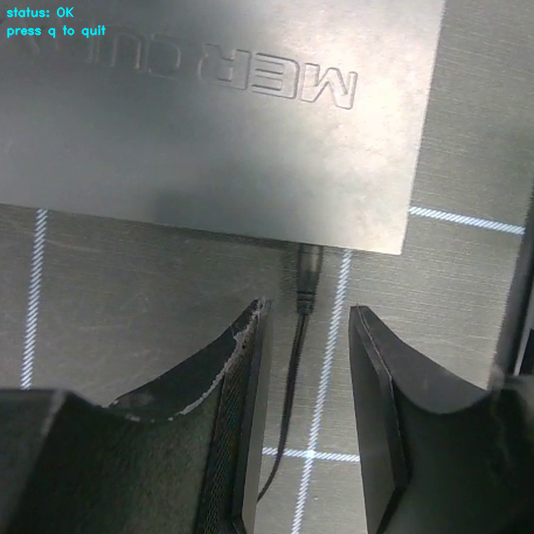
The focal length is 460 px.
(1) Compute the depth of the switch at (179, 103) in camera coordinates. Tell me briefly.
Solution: Its depth is about 13.5 centimeters.
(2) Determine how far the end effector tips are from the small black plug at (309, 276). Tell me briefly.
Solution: Around 2.6 centimeters, I'd say.
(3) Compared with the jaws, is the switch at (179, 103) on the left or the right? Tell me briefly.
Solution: left
